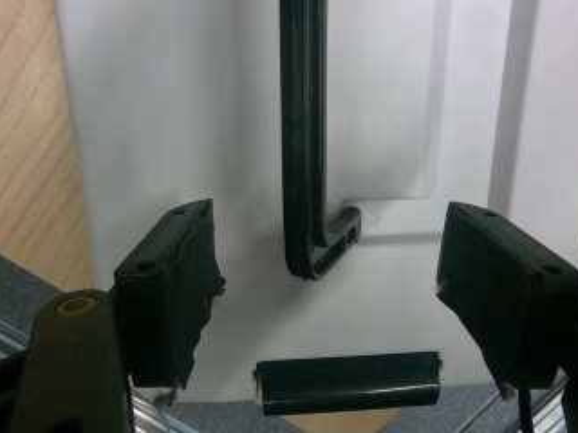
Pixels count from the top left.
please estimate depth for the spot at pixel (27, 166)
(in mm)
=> 152 mm.
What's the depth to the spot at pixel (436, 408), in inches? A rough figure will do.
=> Roughly 36 in.
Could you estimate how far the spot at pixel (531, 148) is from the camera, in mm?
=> Its depth is about 138 mm.
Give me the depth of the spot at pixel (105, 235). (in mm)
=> 139 mm, roughly.
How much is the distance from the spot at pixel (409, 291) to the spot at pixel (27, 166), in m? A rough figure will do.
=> I get 0.15 m.
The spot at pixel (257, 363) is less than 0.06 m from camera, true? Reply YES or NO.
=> NO
